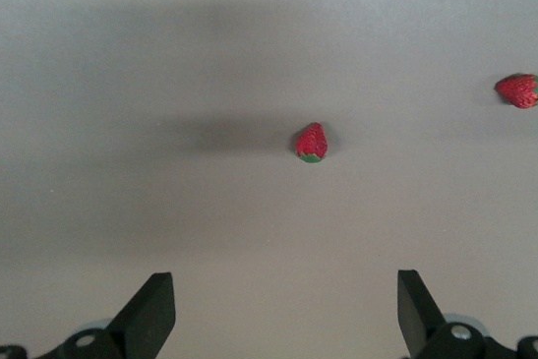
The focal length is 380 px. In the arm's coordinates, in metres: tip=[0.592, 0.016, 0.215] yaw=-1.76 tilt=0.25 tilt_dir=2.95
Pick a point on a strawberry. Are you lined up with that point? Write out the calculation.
Strawberry: pixel (312, 142)
Spot straight below the gripper: (297, 120)
Offset right in the image ≈ 0.014 m
Offset up in the image ≈ -0.016 m
Image right, in the arm's axes = (cos(yaw), sin(yaw)) = (cos(-1.76), sin(-1.76)) = (-0.188, -0.982)
Image up, in the arm's axes = (-sin(yaw), cos(yaw)) = (0.982, -0.188)
Move = offset right × image right + offset up × image up = 0.014 × (-0.188, -0.982) + (-0.016) × (0.982, -0.188) = (-0.018, -0.011) m
Target = tip + move = (0.592, 0.016) + (-0.018, -0.011) = (0.574, 0.005) m
Distance to move = √((-0.018)² + (-0.011)²) = 0.021 m
Lined up (within 0.02 m)? 0.021 ≥ 0.02, so no
